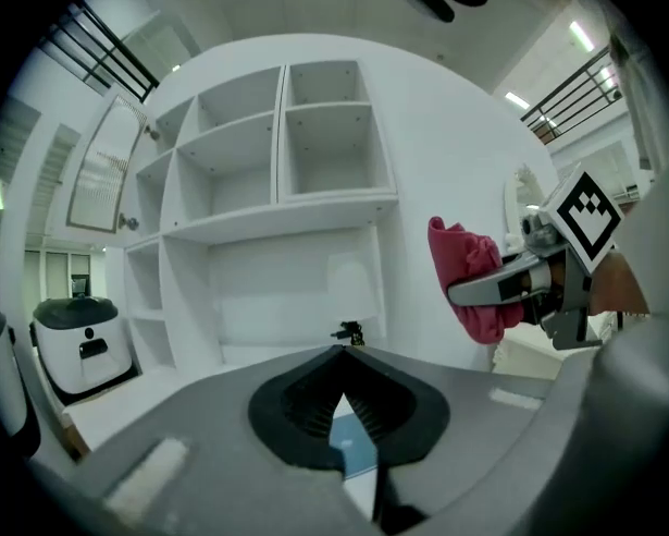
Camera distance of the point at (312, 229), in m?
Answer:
0.555 metres.
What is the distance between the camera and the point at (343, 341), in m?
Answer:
0.580 metres.
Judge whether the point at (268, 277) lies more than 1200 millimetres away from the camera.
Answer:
No.
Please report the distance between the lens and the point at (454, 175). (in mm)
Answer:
538 millimetres.
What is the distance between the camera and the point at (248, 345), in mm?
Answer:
579 millimetres.
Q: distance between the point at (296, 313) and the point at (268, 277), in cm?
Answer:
17.3 centimetres.
